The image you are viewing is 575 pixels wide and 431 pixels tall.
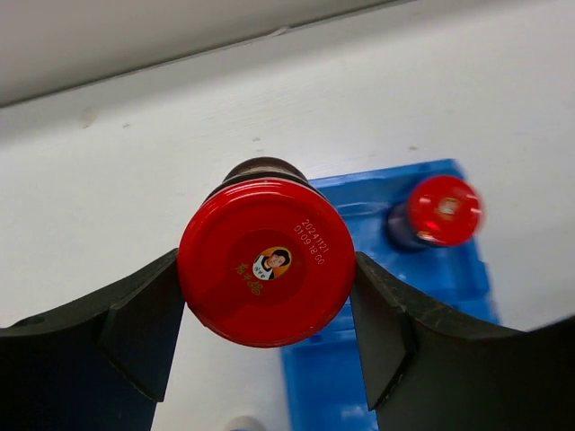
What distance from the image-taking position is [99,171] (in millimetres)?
501

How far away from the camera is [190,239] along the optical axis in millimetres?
127

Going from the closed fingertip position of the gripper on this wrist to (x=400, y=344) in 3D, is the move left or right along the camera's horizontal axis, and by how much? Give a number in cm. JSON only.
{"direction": "right", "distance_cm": 3.3}

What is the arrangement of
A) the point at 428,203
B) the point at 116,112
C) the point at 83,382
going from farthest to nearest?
1. the point at 116,112
2. the point at 428,203
3. the point at 83,382

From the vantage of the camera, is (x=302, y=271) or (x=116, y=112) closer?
(x=302, y=271)

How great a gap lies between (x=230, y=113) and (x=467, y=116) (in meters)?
0.327

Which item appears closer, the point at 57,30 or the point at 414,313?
the point at 414,313

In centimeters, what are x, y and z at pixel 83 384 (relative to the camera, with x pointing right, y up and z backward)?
(-4.1, -3.4, -7.2)

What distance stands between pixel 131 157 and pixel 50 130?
0.136 m

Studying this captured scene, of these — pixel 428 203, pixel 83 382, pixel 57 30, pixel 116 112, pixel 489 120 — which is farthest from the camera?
pixel 116 112

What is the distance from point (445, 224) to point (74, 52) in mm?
512

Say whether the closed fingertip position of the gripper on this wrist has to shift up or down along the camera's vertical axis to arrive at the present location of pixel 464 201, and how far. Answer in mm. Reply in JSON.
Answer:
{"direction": "up", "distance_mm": 33}

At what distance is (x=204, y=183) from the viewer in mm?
486

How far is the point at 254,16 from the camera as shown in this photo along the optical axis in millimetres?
486

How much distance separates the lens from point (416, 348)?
7.3cm

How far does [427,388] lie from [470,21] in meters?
0.584

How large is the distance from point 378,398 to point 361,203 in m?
0.364

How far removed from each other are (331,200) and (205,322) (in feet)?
0.987

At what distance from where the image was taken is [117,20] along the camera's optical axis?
1.441ft

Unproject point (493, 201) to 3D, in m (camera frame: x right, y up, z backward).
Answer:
(0.277, 0.023, -0.455)

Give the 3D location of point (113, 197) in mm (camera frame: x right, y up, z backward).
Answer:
(-234, 31, -493)

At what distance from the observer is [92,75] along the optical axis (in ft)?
1.714

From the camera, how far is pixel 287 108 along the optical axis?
0.496m

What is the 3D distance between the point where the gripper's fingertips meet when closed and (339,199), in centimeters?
28.4

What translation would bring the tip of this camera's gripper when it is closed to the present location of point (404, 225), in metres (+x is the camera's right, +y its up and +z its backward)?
(0.131, 0.010, -0.208)

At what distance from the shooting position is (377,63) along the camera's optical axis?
1.630 ft

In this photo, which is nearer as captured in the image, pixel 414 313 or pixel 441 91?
pixel 414 313
